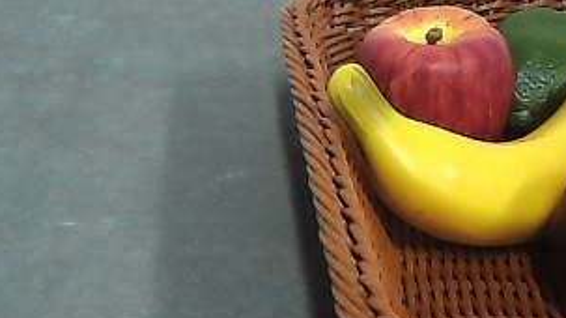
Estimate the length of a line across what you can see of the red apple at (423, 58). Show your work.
Real size ≈ 6.5 cm
Endpoints: (364, 39), (513, 87)
Size in the image = √((513 - 364)² + (87 - 39)²) = 157 px
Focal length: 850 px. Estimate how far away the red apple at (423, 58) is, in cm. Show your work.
Depth = focal length × real size / size in the image = 850 × 6.5 / 157 = 35.2 cm
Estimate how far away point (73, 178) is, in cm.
39.6
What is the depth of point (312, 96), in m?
0.328
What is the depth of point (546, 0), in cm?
44.1
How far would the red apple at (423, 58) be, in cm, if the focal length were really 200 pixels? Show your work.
Depth = focal length × real size / size in the image = 200 × 6.5 / 157 = 8.3 cm
